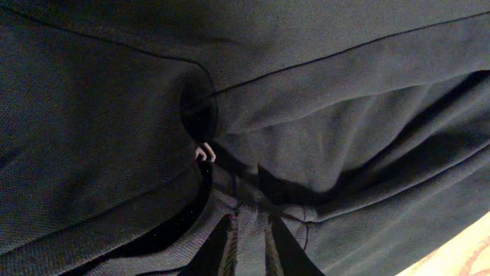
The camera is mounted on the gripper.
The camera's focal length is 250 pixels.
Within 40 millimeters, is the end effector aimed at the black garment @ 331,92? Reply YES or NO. NO.
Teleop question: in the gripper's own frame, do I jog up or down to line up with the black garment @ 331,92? Up.
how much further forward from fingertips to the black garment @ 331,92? 64 millimeters.
